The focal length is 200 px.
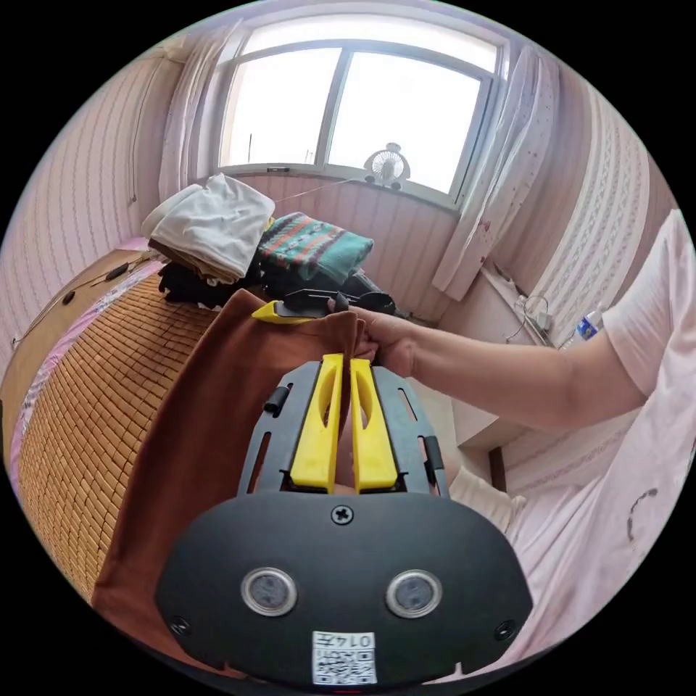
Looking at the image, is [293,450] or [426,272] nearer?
[293,450]

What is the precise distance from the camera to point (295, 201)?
124.4cm

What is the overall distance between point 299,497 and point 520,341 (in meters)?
1.08

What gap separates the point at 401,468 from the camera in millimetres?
63

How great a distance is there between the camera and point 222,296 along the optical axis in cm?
57.5

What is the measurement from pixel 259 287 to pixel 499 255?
1602 mm

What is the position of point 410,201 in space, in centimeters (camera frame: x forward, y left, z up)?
(111.3, -41.1, 104.7)

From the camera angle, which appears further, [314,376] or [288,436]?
[314,376]

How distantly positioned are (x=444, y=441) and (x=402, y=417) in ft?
3.95

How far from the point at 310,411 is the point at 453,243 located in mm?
1509

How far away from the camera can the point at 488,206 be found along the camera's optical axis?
2.925 feet

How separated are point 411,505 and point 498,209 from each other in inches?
61.97

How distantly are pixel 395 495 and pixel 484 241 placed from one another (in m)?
1.55

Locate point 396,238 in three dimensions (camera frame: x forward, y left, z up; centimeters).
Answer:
(132.8, -33.7, 85.8)

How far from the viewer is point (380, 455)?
6.8 cm

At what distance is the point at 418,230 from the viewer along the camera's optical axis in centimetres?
124.2

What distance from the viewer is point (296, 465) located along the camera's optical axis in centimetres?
6.3

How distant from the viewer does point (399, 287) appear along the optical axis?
160.4 cm

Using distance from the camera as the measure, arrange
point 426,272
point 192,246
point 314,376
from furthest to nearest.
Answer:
point 426,272 → point 192,246 → point 314,376

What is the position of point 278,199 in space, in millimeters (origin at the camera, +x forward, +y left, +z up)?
(1236, 560, 1203)

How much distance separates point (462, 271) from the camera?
1219mm

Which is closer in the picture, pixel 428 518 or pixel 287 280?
pixel 428 518

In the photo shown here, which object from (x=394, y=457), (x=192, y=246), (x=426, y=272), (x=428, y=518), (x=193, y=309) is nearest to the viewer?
(x=428, y=518)
